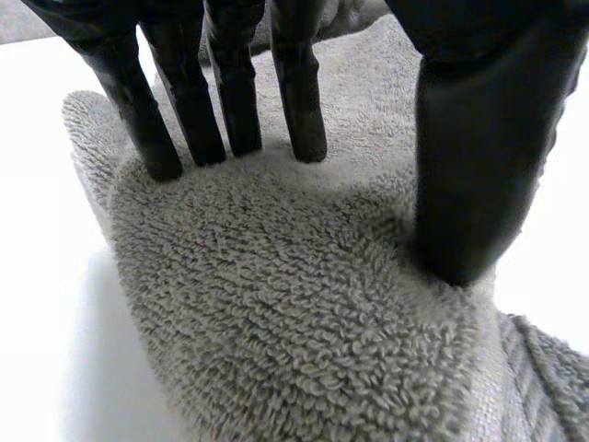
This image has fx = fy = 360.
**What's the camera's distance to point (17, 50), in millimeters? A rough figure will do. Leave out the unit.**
540

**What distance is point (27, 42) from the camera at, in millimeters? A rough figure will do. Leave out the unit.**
576

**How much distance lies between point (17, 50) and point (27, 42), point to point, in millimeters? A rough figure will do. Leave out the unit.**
48

